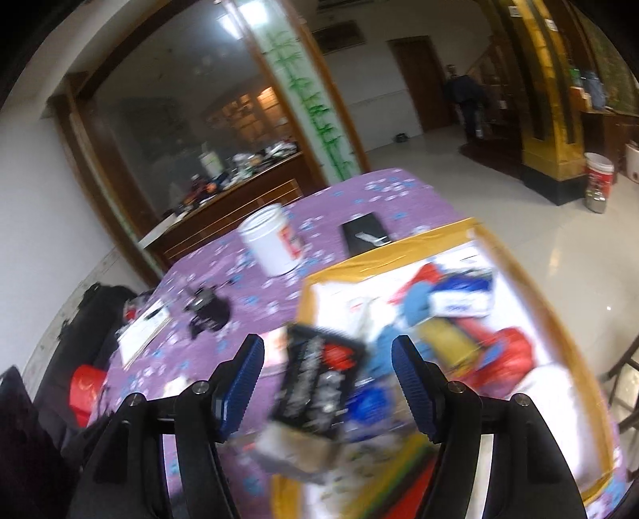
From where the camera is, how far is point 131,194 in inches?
48.89

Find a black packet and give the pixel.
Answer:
[320, 379]

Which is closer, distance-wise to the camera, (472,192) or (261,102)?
(261,102)

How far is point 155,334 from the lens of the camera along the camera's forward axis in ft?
1.554

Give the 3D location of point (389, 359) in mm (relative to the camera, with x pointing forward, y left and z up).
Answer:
(180, -50, -66)

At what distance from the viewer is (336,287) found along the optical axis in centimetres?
32.4

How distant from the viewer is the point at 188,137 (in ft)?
3.743

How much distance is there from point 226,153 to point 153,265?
1.029 metres

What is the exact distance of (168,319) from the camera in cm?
49.6

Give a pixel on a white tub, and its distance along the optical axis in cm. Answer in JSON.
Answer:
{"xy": [274, 244], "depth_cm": 40.5}

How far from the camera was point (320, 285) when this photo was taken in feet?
1.060

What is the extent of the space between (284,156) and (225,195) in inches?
14.77

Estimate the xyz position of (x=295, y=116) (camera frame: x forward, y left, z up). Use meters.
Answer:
(1.038, 0.152, 0.788)

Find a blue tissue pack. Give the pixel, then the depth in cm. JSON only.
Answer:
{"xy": [463, 298], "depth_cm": 18.3}

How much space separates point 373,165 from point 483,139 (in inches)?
64.26

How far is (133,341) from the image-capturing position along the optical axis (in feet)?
1.587

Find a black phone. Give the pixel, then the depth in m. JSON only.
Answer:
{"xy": [366, 236], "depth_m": 0.409}

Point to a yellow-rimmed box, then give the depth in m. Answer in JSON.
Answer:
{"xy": [383, 262], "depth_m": 0.302}

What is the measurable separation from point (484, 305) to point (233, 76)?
1495mm

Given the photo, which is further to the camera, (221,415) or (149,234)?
(149,234)

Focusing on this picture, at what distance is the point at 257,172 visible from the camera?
117.0cm

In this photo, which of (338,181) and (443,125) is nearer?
(338,181)
